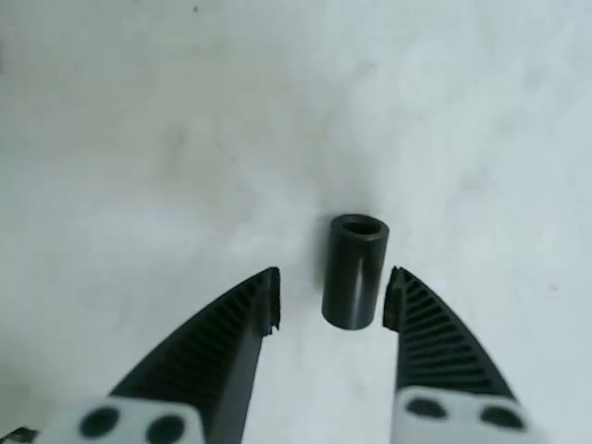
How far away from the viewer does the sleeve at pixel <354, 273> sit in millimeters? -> 135 mm.
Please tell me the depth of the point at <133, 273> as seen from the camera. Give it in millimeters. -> 158 mm.
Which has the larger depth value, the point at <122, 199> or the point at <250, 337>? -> The point at <122, 199>.
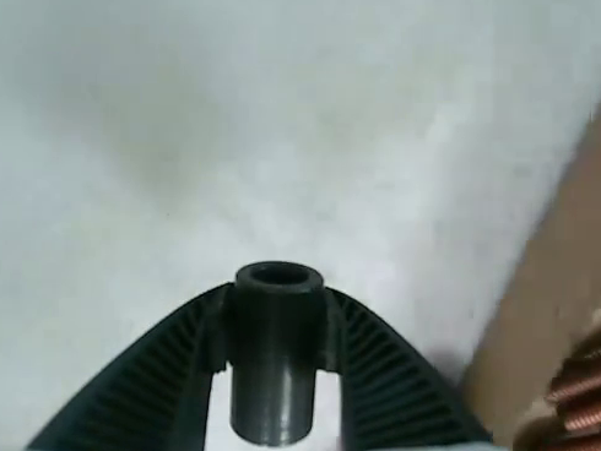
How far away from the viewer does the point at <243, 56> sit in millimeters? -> 137 mm.
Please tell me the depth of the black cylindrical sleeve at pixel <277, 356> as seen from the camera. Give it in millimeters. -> 117 mm.
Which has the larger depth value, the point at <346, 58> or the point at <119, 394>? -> The point at <346, 58>.
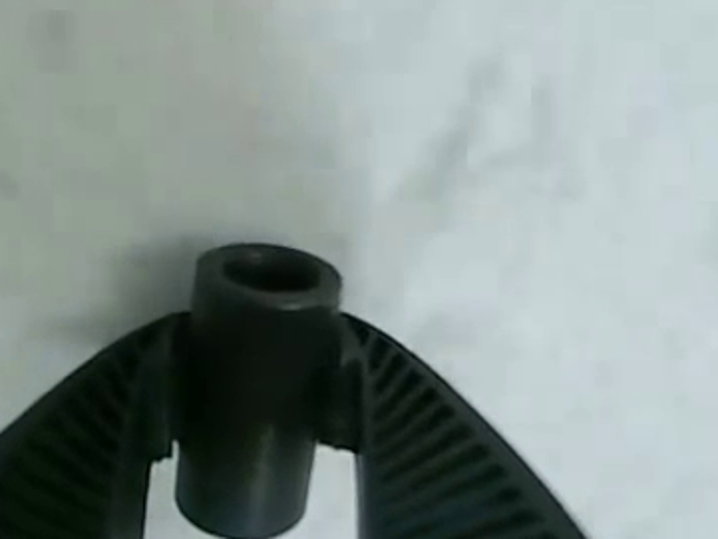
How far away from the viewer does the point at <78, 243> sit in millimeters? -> 134 mm.
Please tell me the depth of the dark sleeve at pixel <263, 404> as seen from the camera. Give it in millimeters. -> 121 mm.
